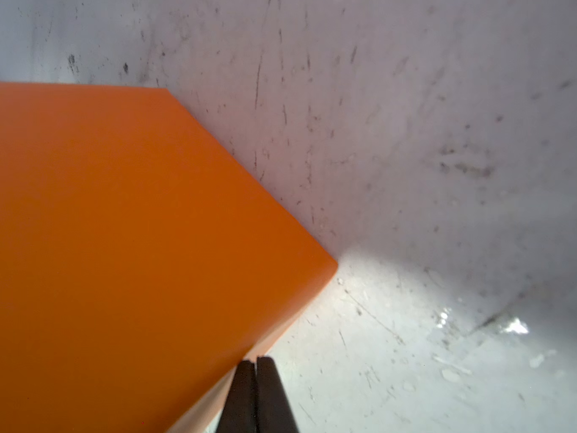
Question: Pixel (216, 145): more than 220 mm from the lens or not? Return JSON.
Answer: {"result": false}

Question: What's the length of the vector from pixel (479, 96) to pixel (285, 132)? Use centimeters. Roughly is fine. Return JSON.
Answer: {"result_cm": 7}

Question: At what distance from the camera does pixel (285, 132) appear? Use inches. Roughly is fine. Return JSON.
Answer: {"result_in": 5}

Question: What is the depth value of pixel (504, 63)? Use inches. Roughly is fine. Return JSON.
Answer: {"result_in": 3}

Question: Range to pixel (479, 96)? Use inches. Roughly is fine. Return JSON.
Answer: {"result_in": 3}

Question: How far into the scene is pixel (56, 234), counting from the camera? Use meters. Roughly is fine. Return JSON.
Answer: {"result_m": 0.08}

